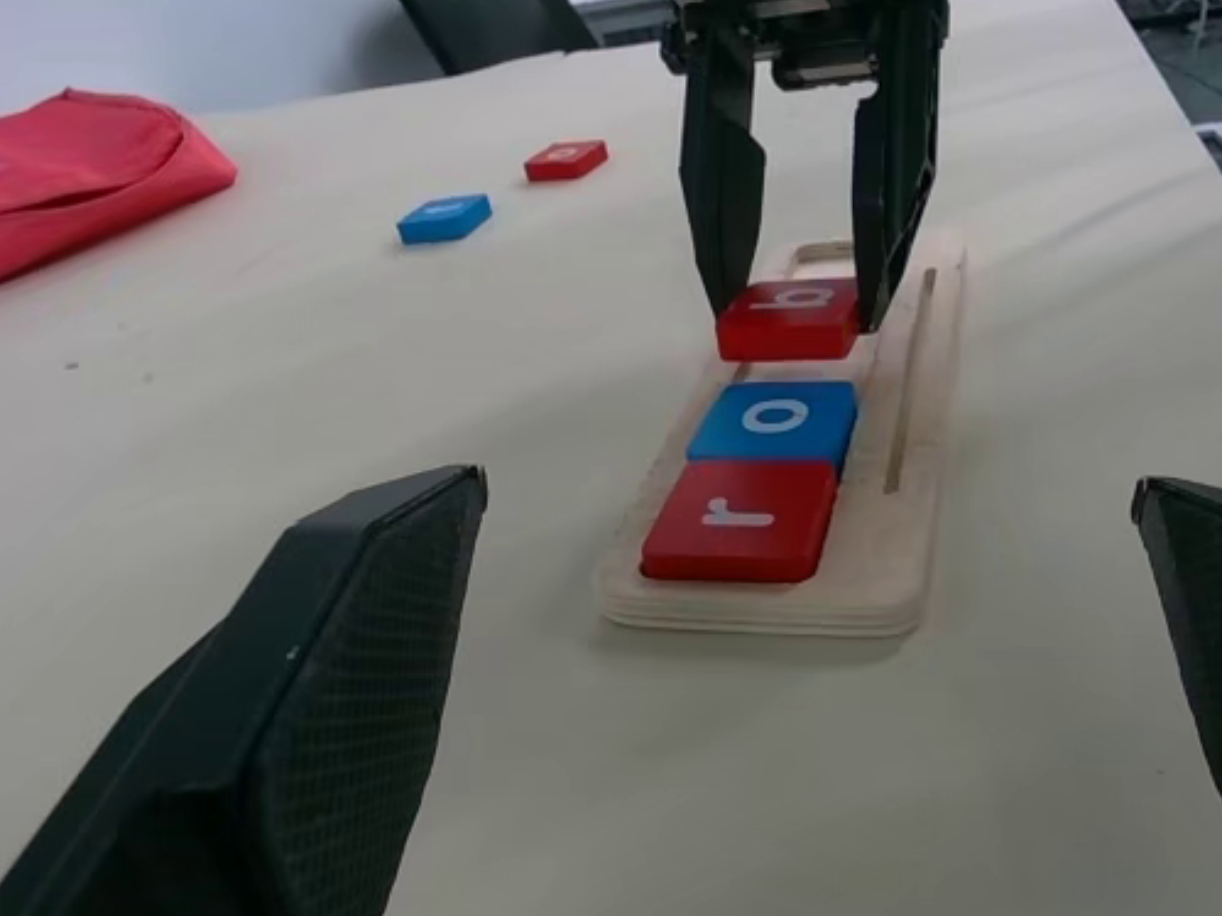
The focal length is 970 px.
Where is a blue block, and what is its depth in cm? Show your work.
Position in the image: (757, 422)
Edges: (709, 416), (853, 428)
Size in the image = √((853 - 709)² + (428 - 416)²) = 144 px
Actual size ≈ 2.9 cm
Distance = focal length × actual size / size in the image = 970 × 2.9 / 144 = 19.5 cm
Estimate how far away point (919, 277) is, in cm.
22.1
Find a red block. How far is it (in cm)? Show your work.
Position in the image: (735, 520)
Edges: (658, 519), (829, 523)
Size in the image = √((829 - 658)² + (523 - 519)²) = 171 px
Actual size ≈ 3.0 cm
Distance = focal length × actual size / size in the image = 970 × 3.0 / 171 = 17.0 cm
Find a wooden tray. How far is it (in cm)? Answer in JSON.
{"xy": [868, 589], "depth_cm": 15.2}
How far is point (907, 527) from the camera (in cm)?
16.2
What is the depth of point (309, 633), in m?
0.06
